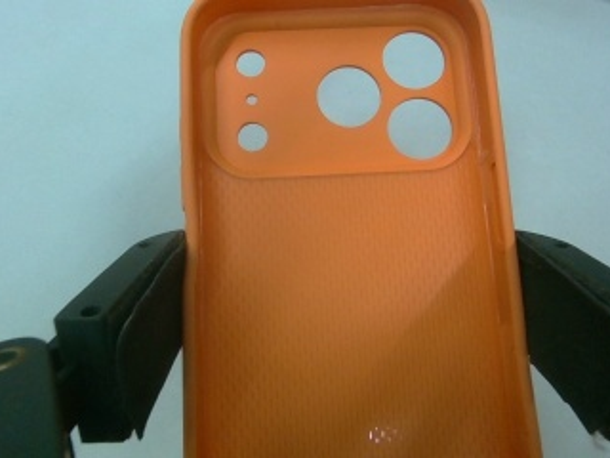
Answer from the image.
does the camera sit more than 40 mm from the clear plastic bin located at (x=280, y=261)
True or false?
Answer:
This photo doesn't show any clear plastic bin.
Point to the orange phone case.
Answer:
(x=351, y=266)
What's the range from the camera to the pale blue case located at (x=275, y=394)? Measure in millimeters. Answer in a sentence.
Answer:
I can't spot any pale blue case.
